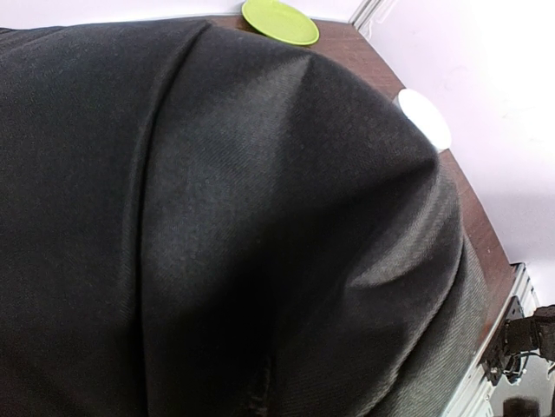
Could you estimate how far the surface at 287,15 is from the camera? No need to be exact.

It's roughly 19 in from the lens.

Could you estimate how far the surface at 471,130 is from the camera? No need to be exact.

It's roughly 21 in from the lens.

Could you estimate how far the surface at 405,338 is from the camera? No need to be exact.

It's roughly 2 in from the lens.

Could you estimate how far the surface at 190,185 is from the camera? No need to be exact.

It's roughly 3 in from the lens.

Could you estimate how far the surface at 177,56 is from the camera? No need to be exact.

It's roughly 3 in from the lens.

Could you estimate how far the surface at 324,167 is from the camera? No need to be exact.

It's roughly 3 in from the lens.

